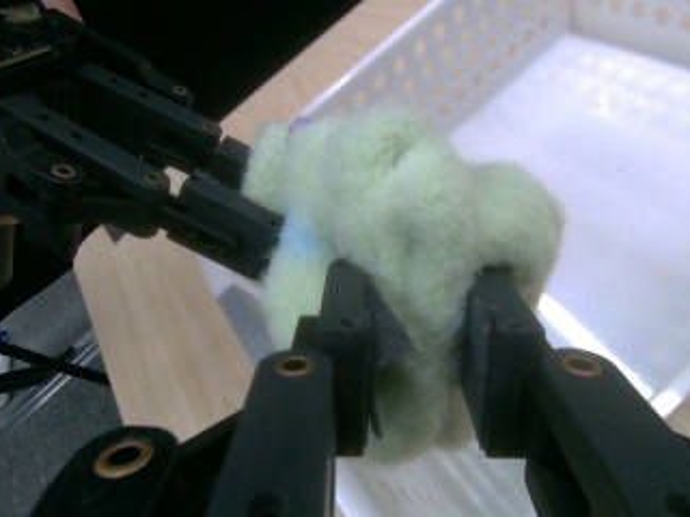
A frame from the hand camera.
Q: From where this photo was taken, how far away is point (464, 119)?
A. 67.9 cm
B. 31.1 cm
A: B
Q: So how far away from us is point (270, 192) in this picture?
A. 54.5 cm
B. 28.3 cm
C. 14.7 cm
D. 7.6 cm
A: C
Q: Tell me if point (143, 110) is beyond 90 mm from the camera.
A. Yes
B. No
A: A
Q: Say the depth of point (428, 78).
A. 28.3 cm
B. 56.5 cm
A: A
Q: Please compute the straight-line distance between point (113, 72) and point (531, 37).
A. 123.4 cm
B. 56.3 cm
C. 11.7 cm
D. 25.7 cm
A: D
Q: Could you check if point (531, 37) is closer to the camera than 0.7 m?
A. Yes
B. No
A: A
